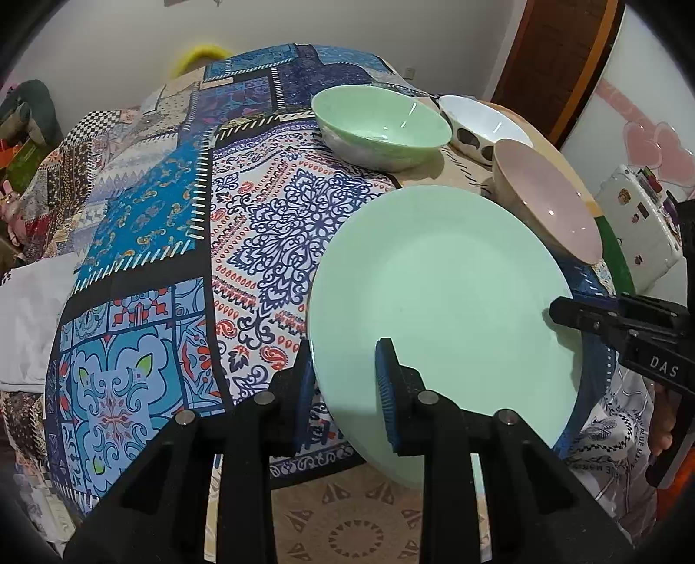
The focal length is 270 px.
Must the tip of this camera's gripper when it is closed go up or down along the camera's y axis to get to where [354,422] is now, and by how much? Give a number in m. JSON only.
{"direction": "down", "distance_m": 0.023}

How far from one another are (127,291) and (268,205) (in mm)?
143

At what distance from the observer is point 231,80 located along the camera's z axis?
470mm

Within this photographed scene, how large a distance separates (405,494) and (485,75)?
2.509m

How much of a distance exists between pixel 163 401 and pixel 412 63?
2004 millimetres

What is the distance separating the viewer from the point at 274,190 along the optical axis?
0.220 meters

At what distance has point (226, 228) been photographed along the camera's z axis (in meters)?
0.200

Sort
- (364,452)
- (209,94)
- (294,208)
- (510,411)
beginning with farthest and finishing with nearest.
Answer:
(209,94), (294,208), (364,452), (510,411)

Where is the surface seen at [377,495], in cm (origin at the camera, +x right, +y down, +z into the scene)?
(1.6, 11.6, 10.9)

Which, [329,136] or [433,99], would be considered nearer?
[329,136]

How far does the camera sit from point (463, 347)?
133 mm

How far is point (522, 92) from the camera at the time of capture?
131.4 centimetres

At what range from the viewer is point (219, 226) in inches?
7.92

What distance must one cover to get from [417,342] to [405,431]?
0.067 metres

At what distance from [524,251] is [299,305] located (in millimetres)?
164

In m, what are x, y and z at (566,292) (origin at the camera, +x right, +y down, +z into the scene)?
(0.162, 0.009, 0.150)

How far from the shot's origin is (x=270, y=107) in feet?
1.414

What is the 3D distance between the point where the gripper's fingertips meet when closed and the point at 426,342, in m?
0.041

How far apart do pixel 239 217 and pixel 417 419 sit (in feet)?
0.659

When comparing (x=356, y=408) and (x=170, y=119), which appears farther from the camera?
(x=170, y=119)

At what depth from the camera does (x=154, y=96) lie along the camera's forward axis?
443mm

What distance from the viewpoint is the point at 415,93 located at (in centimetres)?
44.0

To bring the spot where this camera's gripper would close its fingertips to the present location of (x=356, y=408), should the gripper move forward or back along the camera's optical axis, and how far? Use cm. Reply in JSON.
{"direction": "back", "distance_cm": 3.0}

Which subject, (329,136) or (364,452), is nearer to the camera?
(364,452)

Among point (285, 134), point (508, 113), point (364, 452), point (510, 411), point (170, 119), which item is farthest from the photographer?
point (170, 119)

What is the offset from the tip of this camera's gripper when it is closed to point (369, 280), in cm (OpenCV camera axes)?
(1.1, -3.5, 0.6)

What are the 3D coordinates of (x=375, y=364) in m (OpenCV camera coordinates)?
(0.012, 0.038, 0.115)
